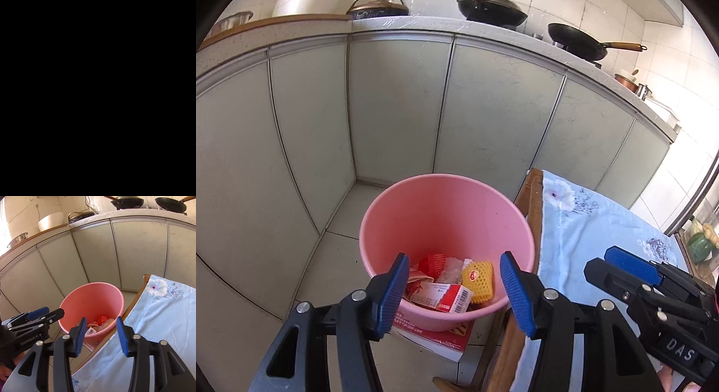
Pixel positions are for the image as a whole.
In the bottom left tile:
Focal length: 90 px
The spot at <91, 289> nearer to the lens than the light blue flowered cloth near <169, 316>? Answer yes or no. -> no
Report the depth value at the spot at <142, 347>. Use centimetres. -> Around 5.9 cm.
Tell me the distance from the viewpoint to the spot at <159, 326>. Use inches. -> 7.4 in, roughly.
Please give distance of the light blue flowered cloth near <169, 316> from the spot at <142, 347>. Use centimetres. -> Straight line: 20.9 cm.
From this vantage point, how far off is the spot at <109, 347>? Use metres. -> Somewhere near 0.184 m.
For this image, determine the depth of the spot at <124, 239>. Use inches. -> 22.5 in or so.
